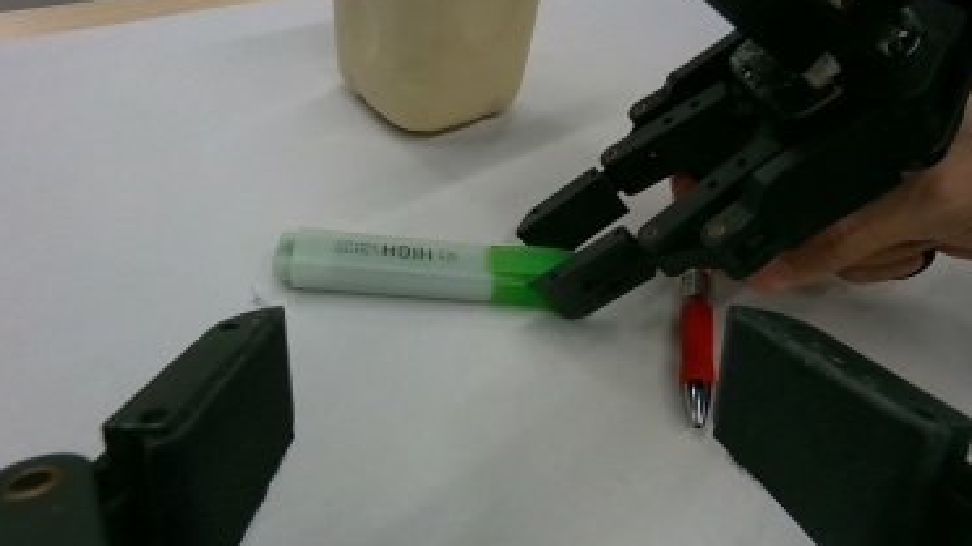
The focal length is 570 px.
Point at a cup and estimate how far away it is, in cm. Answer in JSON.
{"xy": [437, 48], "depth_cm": 25.6}
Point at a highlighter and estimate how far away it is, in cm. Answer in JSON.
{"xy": [406, 262], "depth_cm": 21.4}
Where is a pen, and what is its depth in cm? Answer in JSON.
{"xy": [693, 338], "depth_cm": 20.9}
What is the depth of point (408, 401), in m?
0.19
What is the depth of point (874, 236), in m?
0.18
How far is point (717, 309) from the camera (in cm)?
23.5
